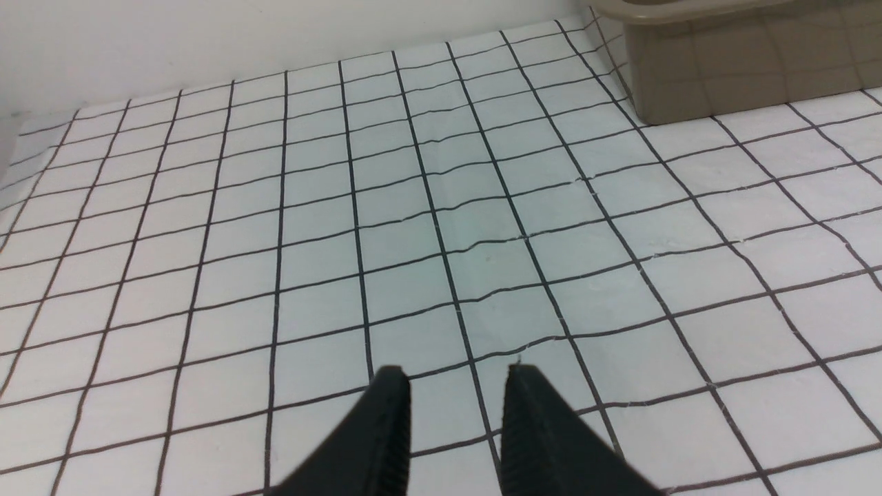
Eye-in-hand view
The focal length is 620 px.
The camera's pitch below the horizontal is 42°.
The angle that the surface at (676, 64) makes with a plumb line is 12°.
